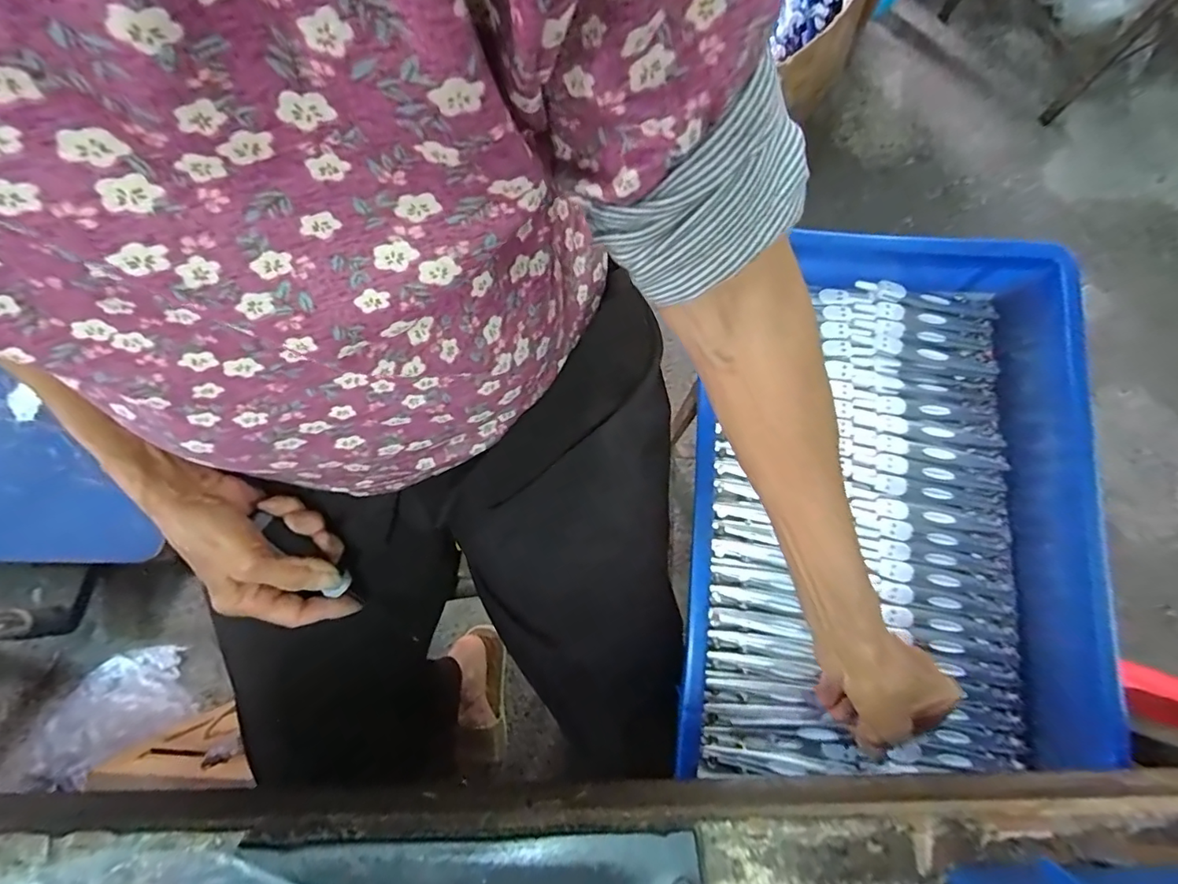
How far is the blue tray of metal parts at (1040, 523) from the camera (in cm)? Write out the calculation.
Opposite edges: (1040, 242), (1040, 770)
Actual span ~ 40.7 cm
Apparent span = 770 - 242 = 528 px
Focal length ~ 530 px
Depth = focal length * actual span / apparent span = 530 * 40.7 / 528 = 40.9 cm
